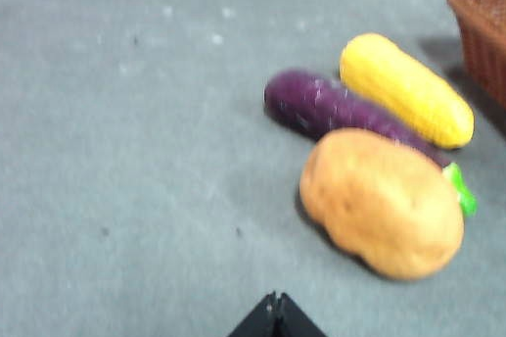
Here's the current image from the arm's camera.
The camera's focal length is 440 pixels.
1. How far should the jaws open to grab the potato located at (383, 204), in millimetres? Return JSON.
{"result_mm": 63}
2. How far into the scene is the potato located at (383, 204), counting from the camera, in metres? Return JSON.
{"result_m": 0.210}
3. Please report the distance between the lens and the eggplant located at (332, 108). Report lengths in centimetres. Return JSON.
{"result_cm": 30.1}
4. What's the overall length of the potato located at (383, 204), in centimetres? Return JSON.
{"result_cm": 9.0}
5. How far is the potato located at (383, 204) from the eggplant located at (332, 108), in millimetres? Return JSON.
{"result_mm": 115}
